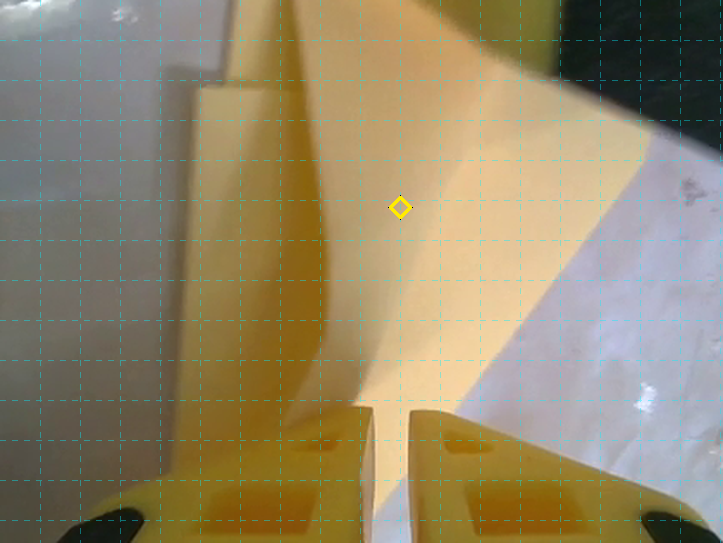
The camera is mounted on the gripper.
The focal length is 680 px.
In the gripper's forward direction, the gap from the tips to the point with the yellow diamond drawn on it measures 21 millimeters.
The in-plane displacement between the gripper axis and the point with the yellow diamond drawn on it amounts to 1 millimeter right and 25 millimeters up.
